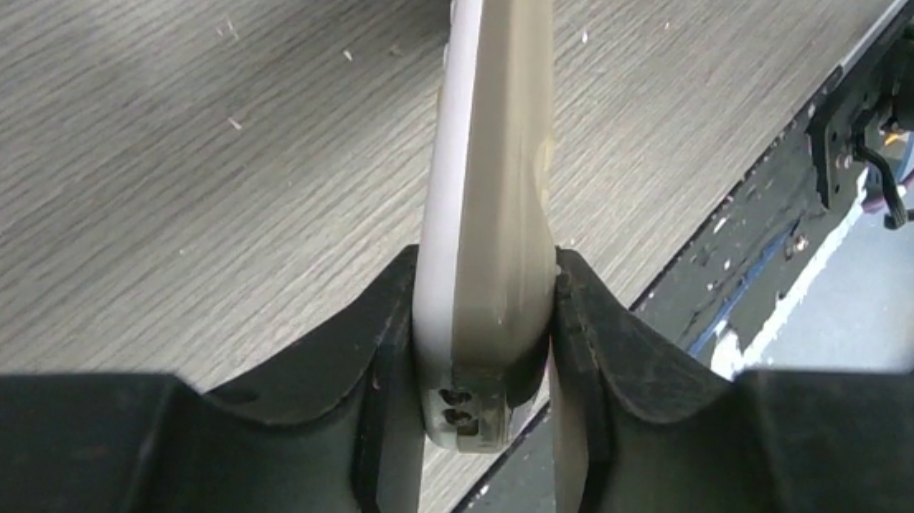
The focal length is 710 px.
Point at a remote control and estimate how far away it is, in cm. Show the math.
Location: (504, 104)
Edge pixels: (430, 166), (547, 180)
Span in pixels = sqrt((547 - 430)^2 + (180 - 166)^2) = 118 px
Physical span: about 2.1 cm
Depth = focal length * physical span / span in pixels = 710 * 2.1 / 118 = 12.6 cm
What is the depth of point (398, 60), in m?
0.20
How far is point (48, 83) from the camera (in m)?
0.14
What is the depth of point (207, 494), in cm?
4.1
